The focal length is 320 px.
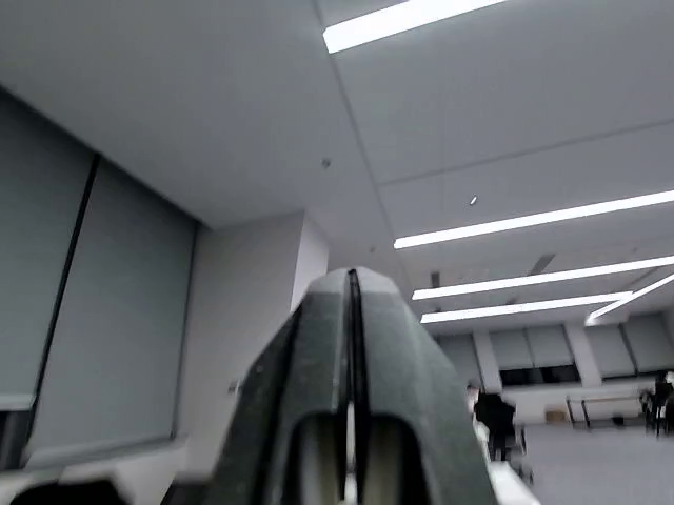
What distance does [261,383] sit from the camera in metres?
0.060

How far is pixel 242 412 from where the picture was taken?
56mm

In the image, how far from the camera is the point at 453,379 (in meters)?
0.062

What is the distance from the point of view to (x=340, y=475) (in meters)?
0.060

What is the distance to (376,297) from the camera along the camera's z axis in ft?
0.243
